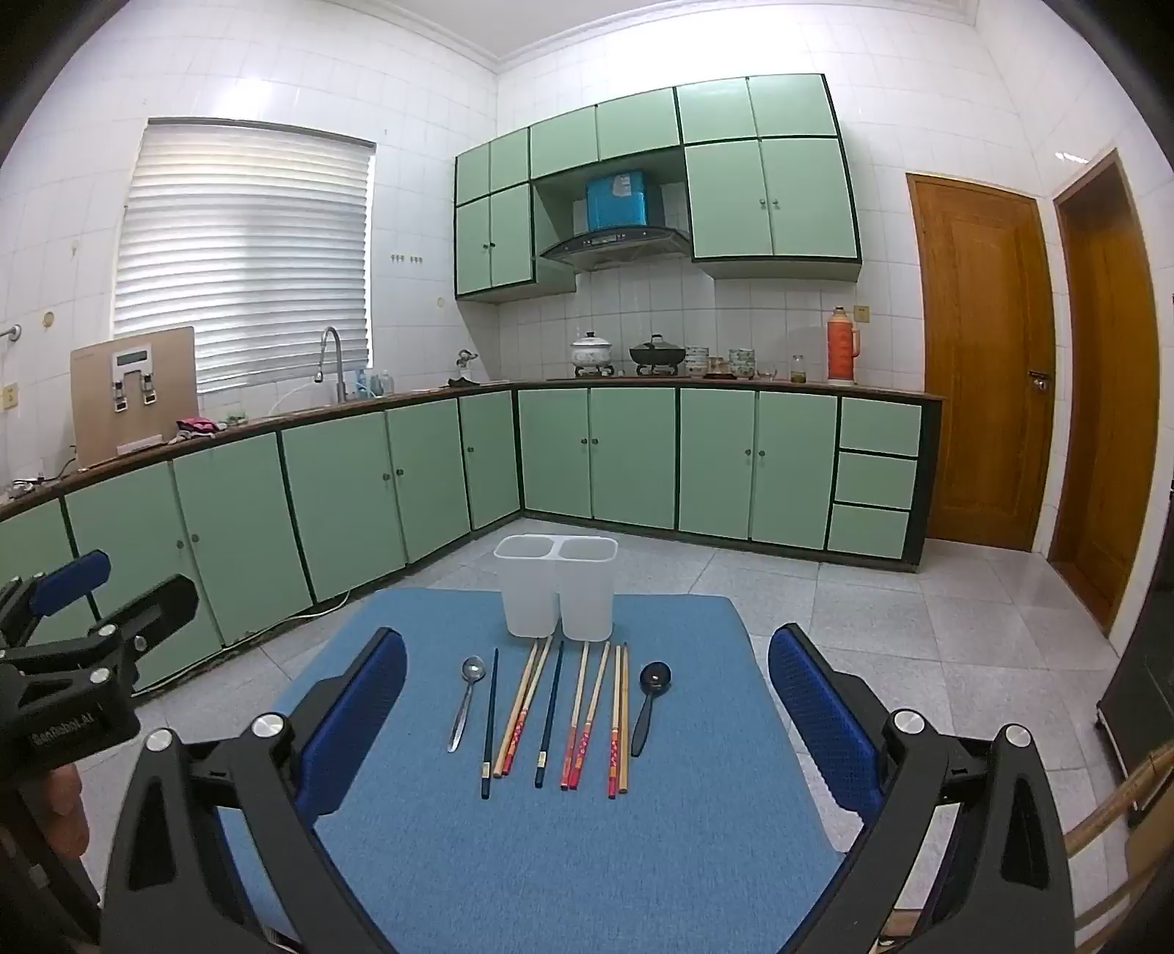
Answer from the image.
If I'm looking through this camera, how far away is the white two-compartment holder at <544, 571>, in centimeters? approx. 53.9 cm
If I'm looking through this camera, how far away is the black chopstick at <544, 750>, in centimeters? approx. 38.0 cm
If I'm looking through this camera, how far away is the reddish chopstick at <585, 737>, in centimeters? approx. 39.8 cm
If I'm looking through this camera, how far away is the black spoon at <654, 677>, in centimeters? approx. 46.6 cm
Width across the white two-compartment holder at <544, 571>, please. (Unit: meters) approx. 0.141 m
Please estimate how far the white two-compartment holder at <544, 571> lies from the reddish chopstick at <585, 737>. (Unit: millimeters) approx. 208 mm
